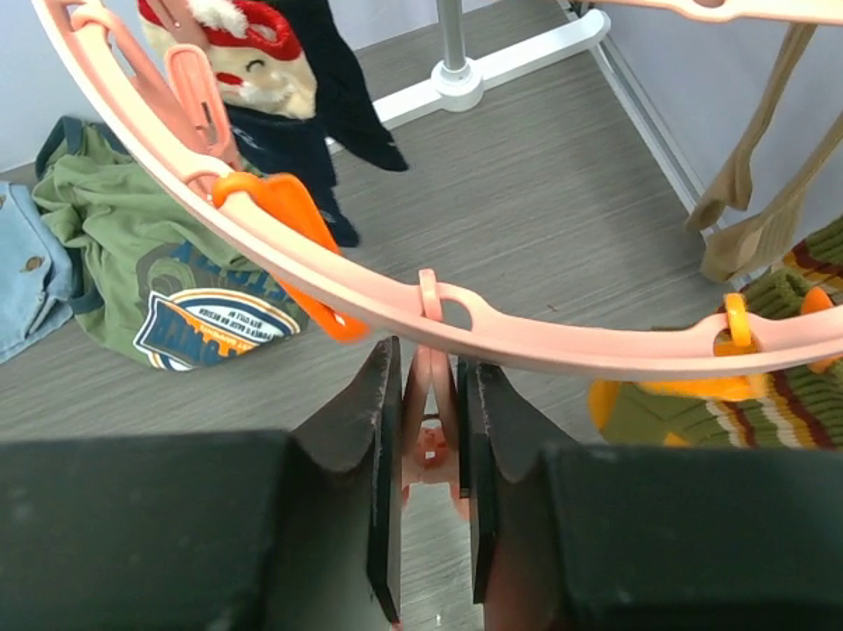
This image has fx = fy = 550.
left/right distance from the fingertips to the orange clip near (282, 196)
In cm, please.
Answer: Left 3.6 centimetres
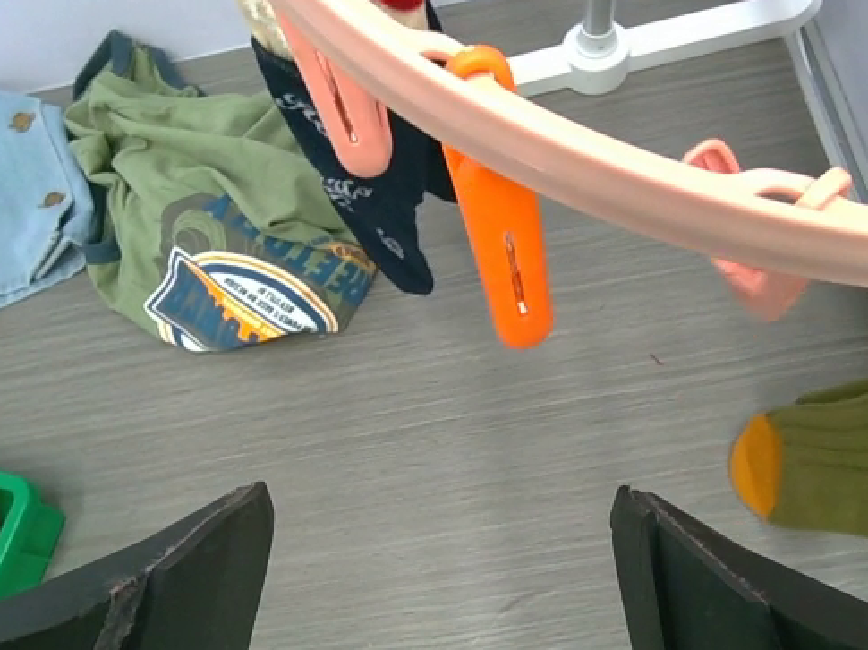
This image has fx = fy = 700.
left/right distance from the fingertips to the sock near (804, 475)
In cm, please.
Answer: Right 21.1 centimetres
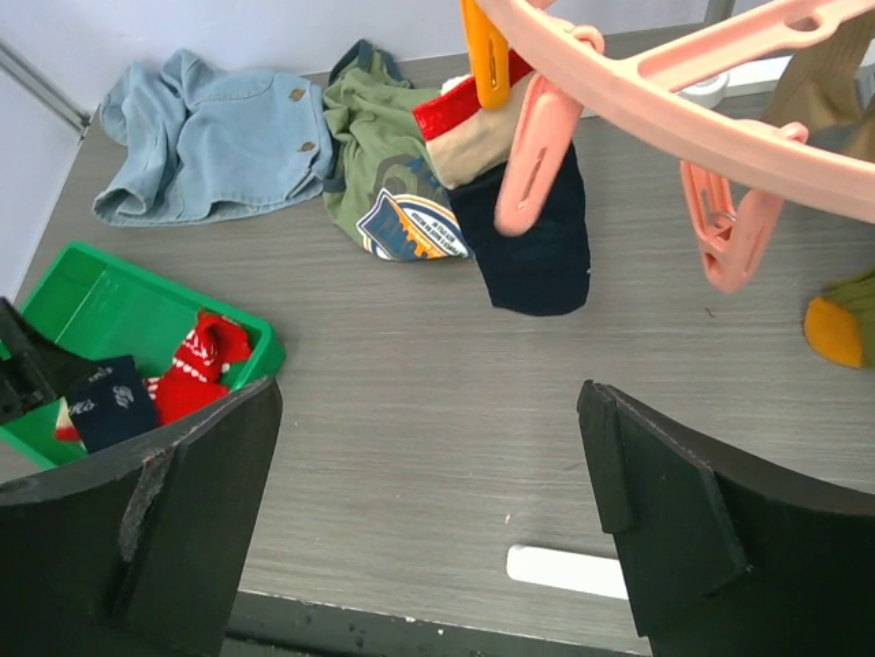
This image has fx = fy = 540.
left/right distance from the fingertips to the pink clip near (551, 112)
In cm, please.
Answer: Right 3.9 centimetres
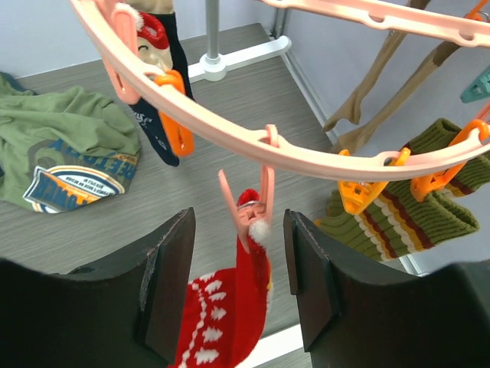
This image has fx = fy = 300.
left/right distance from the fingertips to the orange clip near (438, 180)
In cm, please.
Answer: Right 13.0 centimetres
